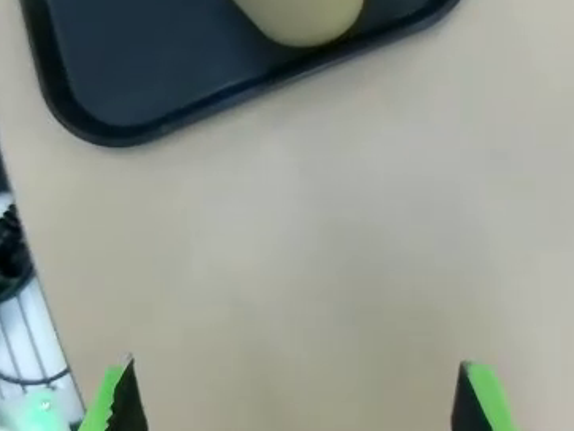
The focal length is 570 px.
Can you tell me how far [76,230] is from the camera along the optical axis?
1.070 feet

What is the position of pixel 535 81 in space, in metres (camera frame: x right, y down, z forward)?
(0.135, -0.073, 0.287)

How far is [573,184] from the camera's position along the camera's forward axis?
0.284m

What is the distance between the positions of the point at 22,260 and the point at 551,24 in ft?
1.482

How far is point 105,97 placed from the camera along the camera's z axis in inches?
12.71

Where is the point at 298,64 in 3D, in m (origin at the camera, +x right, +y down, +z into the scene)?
(0.006, -0.081, 0.301)

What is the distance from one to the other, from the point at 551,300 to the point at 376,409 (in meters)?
0.112

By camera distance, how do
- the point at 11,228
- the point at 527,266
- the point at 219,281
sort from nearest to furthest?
the point at 527,266
the point at 219,281
the point at 11,228

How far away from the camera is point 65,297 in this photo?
1.073ft

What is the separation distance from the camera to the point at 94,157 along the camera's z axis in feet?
1.066

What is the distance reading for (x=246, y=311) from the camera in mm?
311

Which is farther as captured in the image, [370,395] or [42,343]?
[42,343]

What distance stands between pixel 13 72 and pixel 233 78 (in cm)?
15.0

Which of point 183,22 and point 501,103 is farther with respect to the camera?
point 183,22

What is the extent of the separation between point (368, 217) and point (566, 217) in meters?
0.108

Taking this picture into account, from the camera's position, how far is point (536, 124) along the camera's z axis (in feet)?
0.942

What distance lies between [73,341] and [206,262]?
0.326 ft

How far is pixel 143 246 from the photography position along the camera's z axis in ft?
1.050

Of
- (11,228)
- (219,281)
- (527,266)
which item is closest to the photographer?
(527,266)

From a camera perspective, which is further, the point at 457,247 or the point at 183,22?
the point at 183,22

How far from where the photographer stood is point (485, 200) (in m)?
0.291

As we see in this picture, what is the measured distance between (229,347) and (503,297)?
15.2 centimetres

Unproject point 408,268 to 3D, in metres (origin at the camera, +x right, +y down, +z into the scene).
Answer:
(0.064, 0.028, 0.298)
